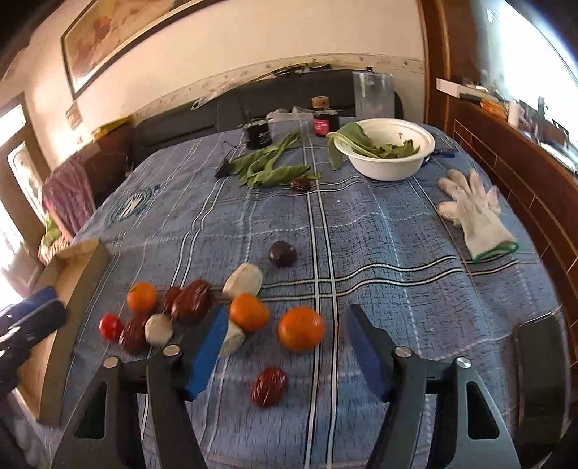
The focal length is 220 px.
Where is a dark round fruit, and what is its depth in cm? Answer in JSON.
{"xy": [283, 253], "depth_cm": 20.9}
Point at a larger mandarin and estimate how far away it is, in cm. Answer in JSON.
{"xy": [301, 328], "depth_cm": 14.5}
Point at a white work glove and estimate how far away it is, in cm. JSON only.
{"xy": [473, 213], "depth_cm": 18.1}
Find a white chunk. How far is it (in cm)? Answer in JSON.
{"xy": [242, 281], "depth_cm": 18.3}
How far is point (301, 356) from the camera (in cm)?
15.2
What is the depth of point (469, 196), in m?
0.21
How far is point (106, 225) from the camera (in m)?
0.36
